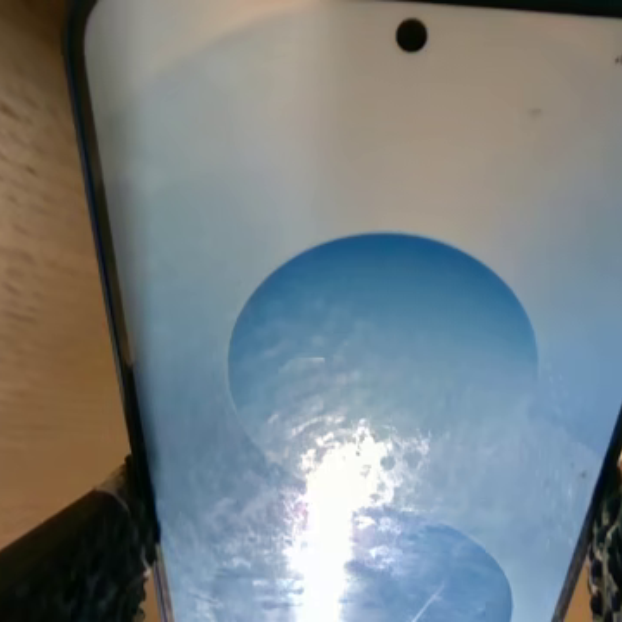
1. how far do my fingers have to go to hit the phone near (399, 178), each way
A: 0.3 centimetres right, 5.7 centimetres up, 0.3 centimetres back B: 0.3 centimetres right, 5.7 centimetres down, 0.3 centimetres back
A: 0.3 centimetres right, 5.7 centimetres up, 0.3 centimetres back
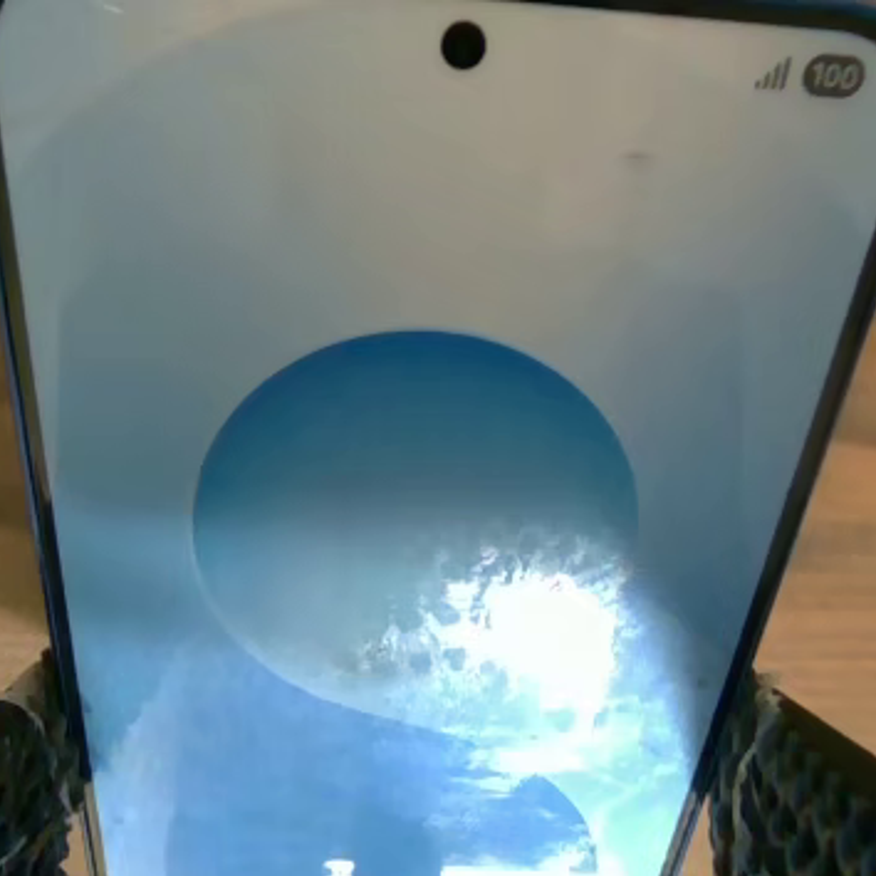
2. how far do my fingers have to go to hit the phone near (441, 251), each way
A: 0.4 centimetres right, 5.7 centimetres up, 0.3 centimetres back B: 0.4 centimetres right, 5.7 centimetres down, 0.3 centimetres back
A: 0.4 centimetres right, 5.7 centimetres up, 0.3 centimetres back
